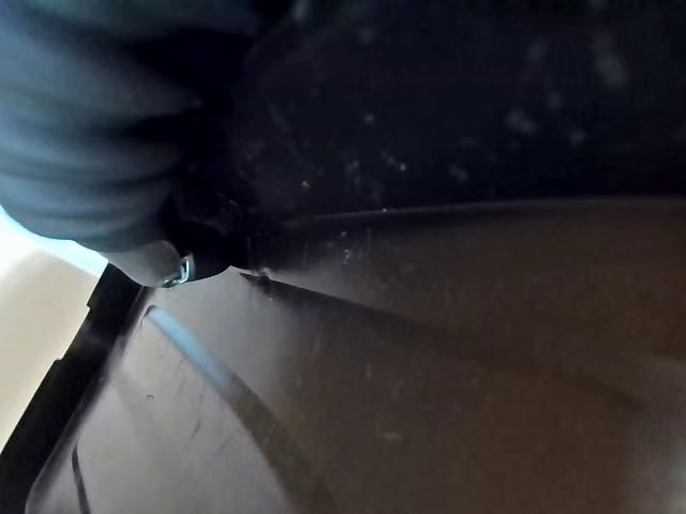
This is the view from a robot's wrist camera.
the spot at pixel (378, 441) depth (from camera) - 6cm
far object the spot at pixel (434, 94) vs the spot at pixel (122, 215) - the spot at pixel (122, 215)
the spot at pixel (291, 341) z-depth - 8cm
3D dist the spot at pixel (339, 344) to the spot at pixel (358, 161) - 4cm
